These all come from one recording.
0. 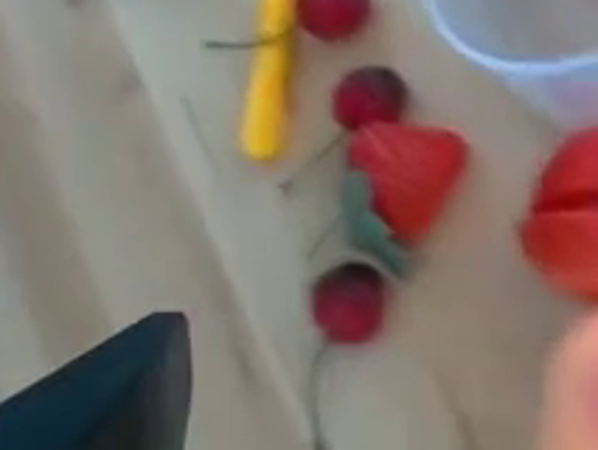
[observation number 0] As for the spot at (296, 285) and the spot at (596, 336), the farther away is the spot at (296, 285).
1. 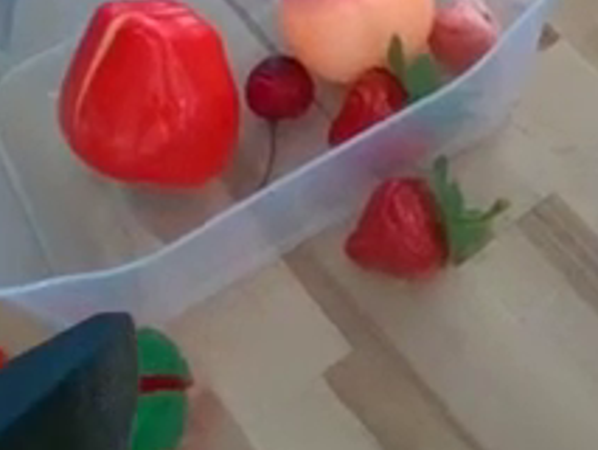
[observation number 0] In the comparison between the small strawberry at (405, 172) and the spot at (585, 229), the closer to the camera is the spot at (585, 229).
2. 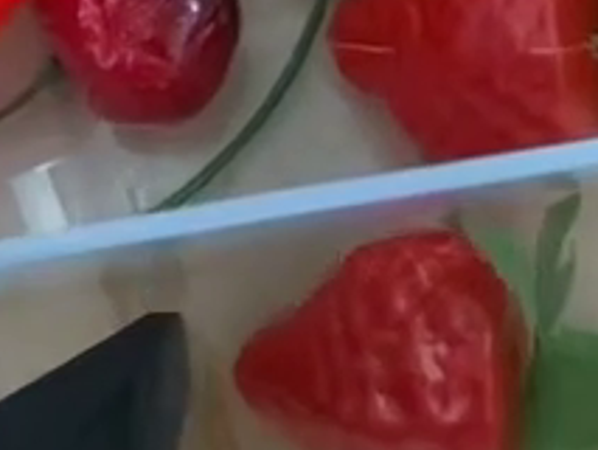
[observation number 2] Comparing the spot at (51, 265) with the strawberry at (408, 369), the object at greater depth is the spot at (51, 265).
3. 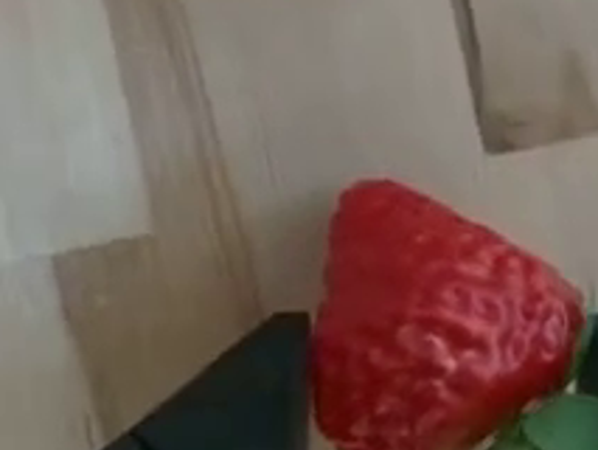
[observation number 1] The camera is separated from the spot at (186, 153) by 0.293m.
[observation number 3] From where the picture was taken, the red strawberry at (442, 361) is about 0.096m away.
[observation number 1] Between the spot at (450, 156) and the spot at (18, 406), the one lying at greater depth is the spot at (450, 156).
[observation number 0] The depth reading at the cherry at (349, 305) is 0.256m.
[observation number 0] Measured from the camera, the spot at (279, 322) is 0.282m away.
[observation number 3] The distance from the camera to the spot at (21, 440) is 0.118m.
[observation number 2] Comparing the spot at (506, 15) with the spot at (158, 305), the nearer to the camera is the spot at (506, 15).
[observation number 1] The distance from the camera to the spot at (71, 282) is 0.245m.
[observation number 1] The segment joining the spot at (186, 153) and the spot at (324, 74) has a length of 0.058m.
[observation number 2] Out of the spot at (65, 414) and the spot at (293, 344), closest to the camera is the spot at (65, 414).
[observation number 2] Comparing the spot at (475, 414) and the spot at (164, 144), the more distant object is the spot at (164, 144).
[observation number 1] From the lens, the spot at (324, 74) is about 0.317m away.
